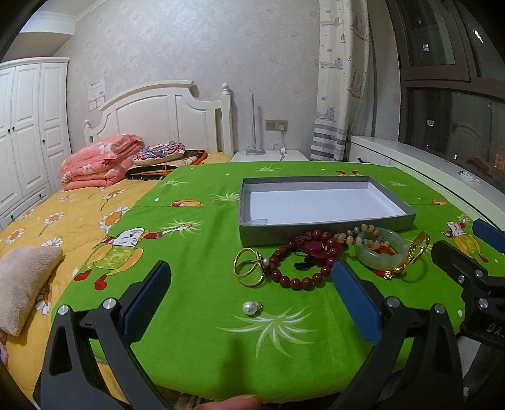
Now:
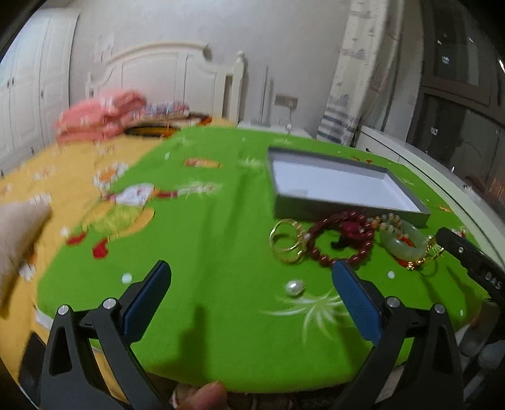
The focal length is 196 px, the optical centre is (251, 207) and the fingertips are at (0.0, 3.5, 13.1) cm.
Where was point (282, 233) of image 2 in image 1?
[248, 260]
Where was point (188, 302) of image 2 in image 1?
[163, 321]
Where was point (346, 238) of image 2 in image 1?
[312, 257]
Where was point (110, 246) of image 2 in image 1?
[108, 280]
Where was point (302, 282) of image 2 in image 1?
[256, 303]
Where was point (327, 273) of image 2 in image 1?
[287, 292]
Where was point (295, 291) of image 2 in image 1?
[250, 311]
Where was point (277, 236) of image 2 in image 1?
[243, 262]
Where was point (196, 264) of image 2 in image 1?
[172, 291]
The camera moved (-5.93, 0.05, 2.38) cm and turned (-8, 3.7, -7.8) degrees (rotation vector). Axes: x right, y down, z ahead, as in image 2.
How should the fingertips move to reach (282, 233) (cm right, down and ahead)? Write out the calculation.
Match in image 1: (248, 260)
Lens distortion: small
With the camera's turn undone = (248, 260) rotated by (8, -3.7, 7.8) degrees = (230, 230)
Disparity in x = 230 - 282 = -52 px
Pixels from centre = 230 - 251 = -21 px
Depth = (focal length × move right - pixels from centre × move ahead) / disparity = (196 × (-5.93) - (-21) × 2.38) / (-52) = (-1162.28 - (-49.98)) / (-52) = -1112.3 / (-52) = 21.4 cm
Right of the camera = (x - centre x) × depth / focal length = (282 - 251) × 21.4 / 196 = 3.4 cm
Down from the camera = (y - centre y) × depth / focal length = (233 - 207) × 21.4 / 196 = 2.8 cm
From the fingertips = (right, down, depth) - fingertips = (3.4, 2.8, 21.4) - (0.0, 3.5, 13.1) = (3.4, -0.7, 8.3) cm
Would the fingertips close on that exact spot? no
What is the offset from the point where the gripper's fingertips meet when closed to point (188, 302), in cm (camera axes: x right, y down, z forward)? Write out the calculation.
Match in image 1: (163, 321)
Lens distortion: too large to triangulate
Depth ≈ 13.7 cm
Right of the camera ≈ -5.0 cm
Down from the camera ≈ 7.6 cm
From the fingertips = (right, down, depth) - fingertips = (-5.0, 7.6, 13.7) - (0.0, 3.5, 13.1) = (-5.0, 4.1, 0.6) cm
Would the fingertips close on that exact spot? no
